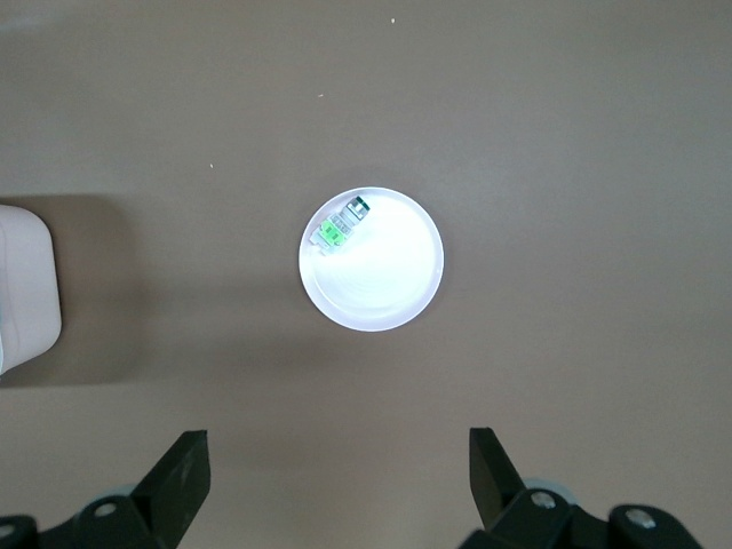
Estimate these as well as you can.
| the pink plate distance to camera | 58 centimetres |
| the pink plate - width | 19 centimetres |
